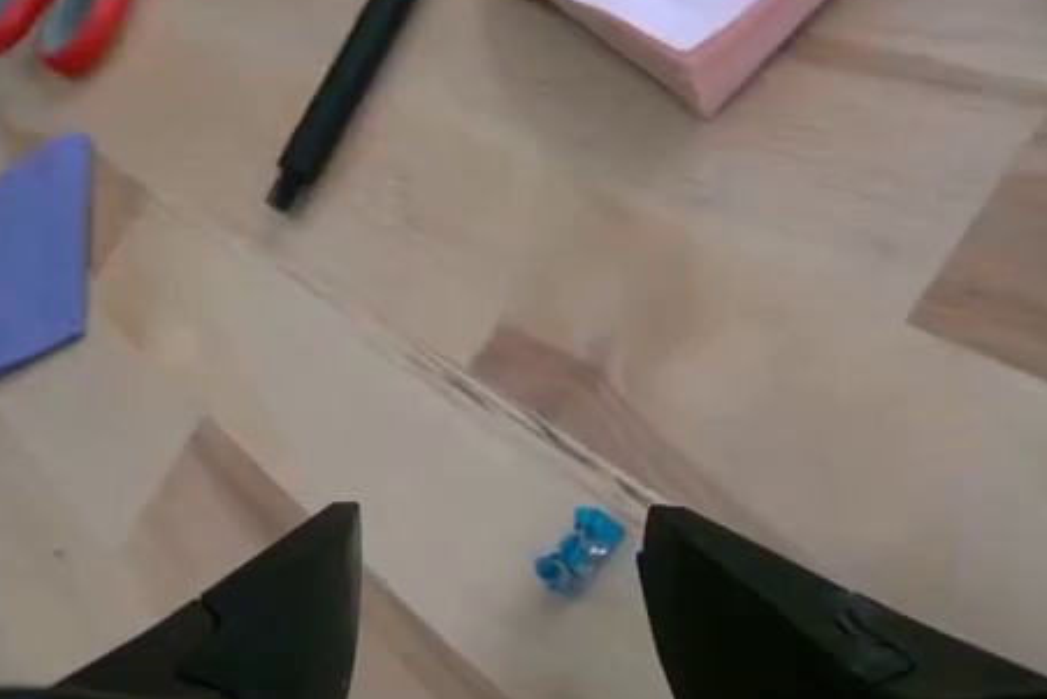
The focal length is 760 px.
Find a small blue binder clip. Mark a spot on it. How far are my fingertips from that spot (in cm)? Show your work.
Where the fingertips would meet: pixel (513, 534), depth ≈ 10.9 cm
Small blue binder clip: pixel (579, 549), depth ≈ 12.9 cm
Forward = object depth - fingertip depth = 12.9 - 10.9 = 2.0 cm
Right of the fingertips ≈ 1.3 cm
Down from the fingertips ≈ 0.6 cm
Straight-line distance = √(forward² + right² + down²) = √(2.0² + 1.3² + 0.6²) = 2.5 cm
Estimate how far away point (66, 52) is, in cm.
25.3
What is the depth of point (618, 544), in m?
0.13
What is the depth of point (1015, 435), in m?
0.11
